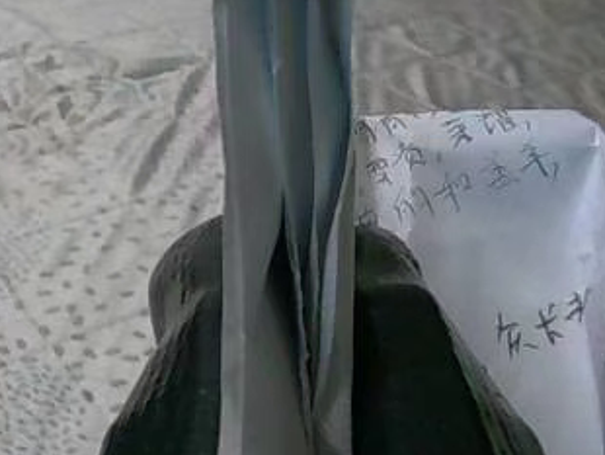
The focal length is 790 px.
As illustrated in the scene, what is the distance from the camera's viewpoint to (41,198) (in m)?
0.51

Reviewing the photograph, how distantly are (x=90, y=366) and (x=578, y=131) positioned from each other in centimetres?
30.1

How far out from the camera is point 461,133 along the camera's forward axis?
0.14m

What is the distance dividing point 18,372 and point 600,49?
0.68 m

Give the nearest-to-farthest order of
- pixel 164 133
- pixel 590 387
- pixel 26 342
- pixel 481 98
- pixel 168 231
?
pixel 590 387, pixel 26 342, pixel 168 231, pixel 164 133, pixel 481 98

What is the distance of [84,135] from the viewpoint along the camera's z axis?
590 millimetres

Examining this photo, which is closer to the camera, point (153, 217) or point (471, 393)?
point (471, 393)

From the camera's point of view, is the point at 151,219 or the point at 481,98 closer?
the point at 151,219

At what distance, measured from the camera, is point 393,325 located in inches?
2.77

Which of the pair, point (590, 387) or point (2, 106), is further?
point (2, 106)

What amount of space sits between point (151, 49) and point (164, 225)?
304 mm

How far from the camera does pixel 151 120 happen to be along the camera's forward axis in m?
0.62

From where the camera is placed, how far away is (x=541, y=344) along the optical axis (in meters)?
0.13

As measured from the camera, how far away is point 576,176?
5.37 inches

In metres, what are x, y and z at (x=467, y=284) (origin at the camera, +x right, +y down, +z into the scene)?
(0.026, 0.009, 0.130)

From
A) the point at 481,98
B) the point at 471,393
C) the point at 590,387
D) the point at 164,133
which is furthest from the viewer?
the point at 481,98

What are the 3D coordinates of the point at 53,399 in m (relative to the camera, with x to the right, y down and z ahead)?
(-0.117, 0.081, 0.364)

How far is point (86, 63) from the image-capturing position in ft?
2.32

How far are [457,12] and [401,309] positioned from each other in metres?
0.87

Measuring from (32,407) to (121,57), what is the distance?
44.0 cm

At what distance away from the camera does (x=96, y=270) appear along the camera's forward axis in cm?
45.0

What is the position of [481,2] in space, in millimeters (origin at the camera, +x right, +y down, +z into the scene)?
(205, -259, 933)

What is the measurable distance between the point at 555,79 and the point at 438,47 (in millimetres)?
116
